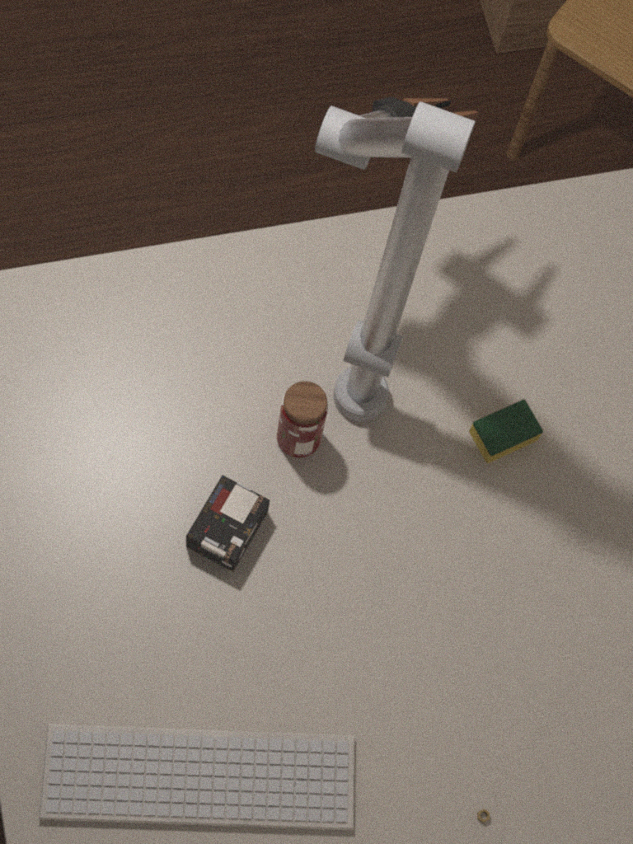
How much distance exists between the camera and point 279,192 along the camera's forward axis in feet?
10.941

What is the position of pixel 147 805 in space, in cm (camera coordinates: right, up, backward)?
(-23.3, -53.0, -207.3)

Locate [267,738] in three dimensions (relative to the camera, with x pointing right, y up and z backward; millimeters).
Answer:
(-69, -447, -2124)

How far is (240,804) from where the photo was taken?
2087 mm

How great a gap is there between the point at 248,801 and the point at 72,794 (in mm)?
244

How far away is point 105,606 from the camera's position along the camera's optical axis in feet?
7.184

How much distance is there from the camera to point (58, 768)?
2.082 metres

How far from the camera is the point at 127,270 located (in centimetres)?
239.3

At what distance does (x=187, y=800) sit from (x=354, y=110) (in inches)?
72.86

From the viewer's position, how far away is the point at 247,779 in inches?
82.58

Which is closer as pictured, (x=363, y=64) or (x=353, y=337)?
(x=353, y=337)

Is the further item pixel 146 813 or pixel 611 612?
pixel 611 612

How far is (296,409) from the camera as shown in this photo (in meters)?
2.165

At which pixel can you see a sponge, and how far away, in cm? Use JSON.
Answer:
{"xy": [505, 431], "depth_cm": 230.0}

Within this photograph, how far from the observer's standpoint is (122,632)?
217.7 centimetres

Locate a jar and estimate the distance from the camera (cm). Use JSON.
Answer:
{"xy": [302, 419], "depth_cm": 216.0}

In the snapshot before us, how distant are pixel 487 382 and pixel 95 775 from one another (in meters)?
0.850

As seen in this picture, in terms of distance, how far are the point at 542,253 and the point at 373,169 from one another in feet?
3.236

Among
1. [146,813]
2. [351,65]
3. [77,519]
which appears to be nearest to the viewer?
[146,813]
